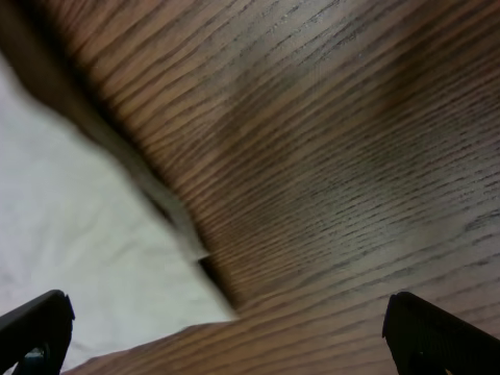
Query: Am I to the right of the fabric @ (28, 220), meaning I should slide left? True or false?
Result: true
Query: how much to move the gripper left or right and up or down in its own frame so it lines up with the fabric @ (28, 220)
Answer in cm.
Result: 14.3 centimeters to the left, then 5.1 centimeters down
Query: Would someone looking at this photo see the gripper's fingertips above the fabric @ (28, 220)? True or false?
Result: false
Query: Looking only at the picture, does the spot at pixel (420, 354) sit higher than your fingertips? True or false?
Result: false
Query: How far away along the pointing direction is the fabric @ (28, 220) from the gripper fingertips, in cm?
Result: 13.5 centimeters
